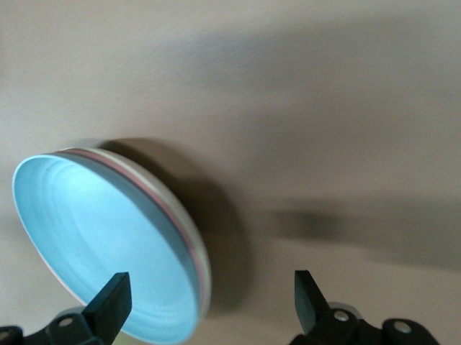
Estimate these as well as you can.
Forward distance along the approach axis, fingertips to the blue plate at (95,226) (mm)? Number only.
116
right of the claw: the blue plate?
no
